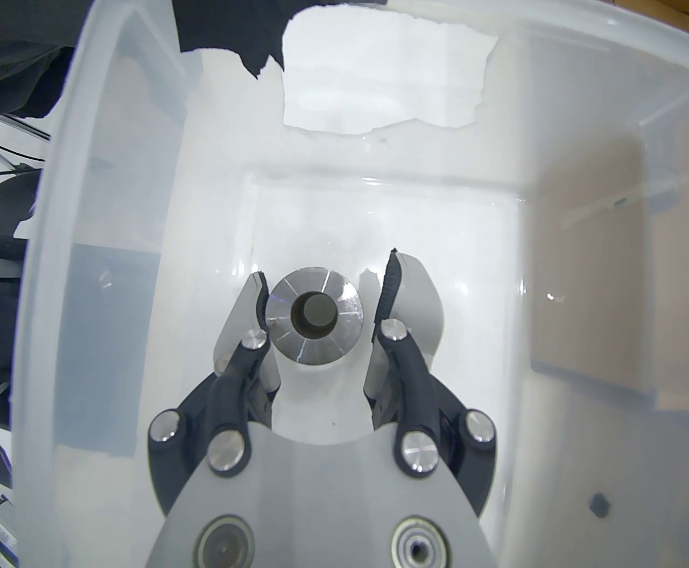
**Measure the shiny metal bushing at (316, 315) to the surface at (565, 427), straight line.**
13.1cm

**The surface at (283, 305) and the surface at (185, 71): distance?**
9.1cm

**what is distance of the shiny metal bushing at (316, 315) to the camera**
9.6cm

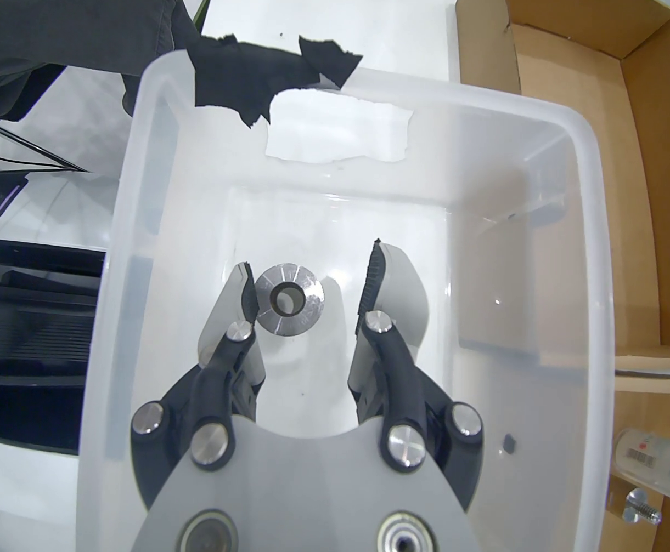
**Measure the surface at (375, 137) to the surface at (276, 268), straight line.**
14.4cm

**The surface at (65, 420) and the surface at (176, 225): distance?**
48.8cm

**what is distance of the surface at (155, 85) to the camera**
9.1cm

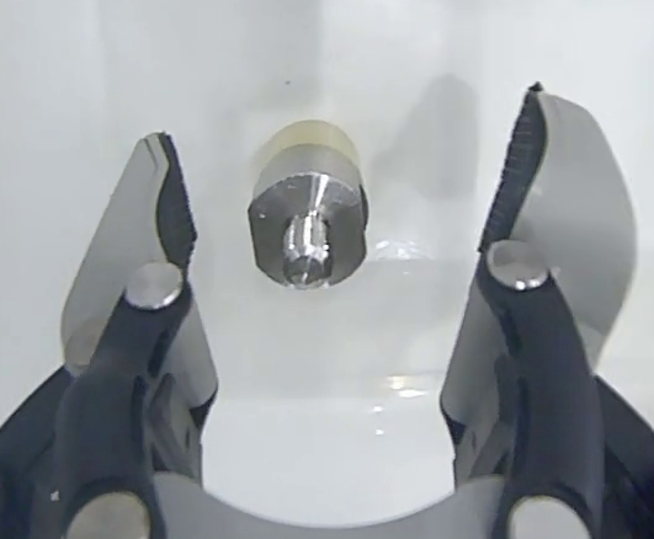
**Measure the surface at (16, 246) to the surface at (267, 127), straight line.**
7.6cm

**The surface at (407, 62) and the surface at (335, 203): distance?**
5.4cm

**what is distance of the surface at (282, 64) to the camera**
14.2cm

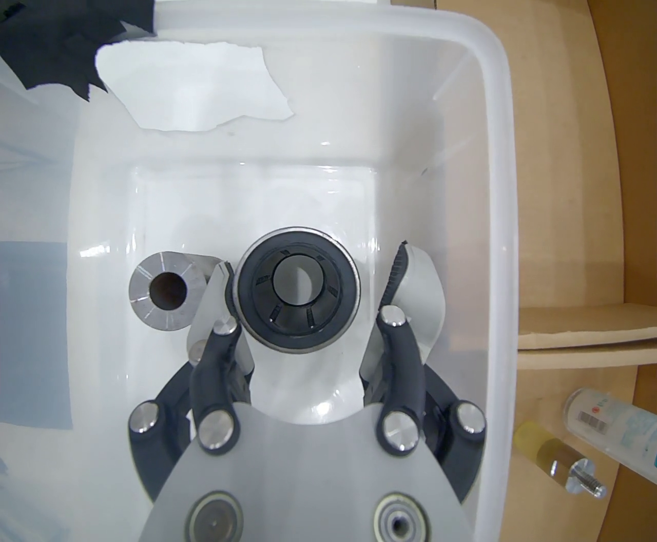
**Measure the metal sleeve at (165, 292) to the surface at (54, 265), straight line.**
10.8cm

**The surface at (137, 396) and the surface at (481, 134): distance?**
23.8cm

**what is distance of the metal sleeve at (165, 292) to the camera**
11.9cm

